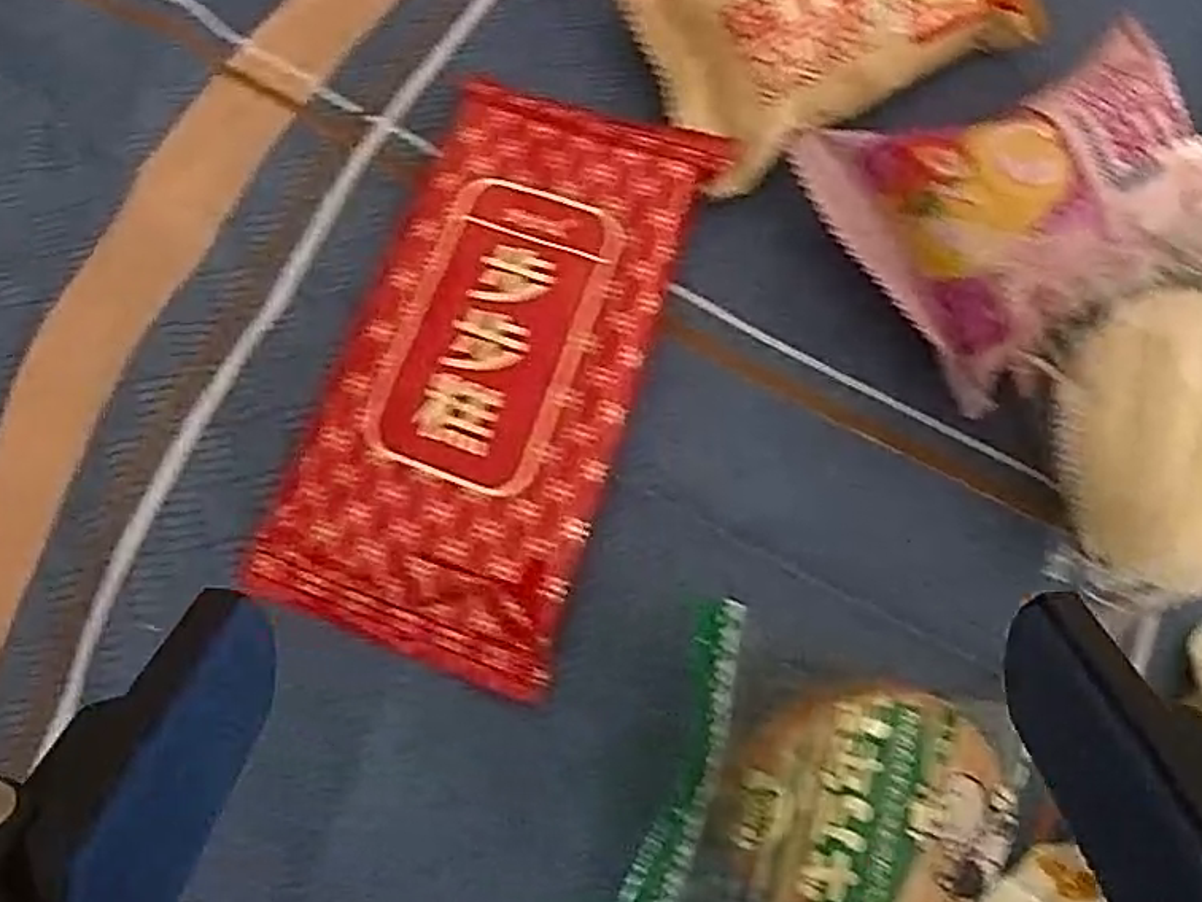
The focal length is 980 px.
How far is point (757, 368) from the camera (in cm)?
19.9
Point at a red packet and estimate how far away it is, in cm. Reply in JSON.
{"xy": [430, 516], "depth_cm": 17.3}
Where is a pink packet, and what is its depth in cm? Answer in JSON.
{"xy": [986, 228], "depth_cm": 17.9}
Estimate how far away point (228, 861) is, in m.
0.151
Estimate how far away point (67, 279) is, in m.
0.190
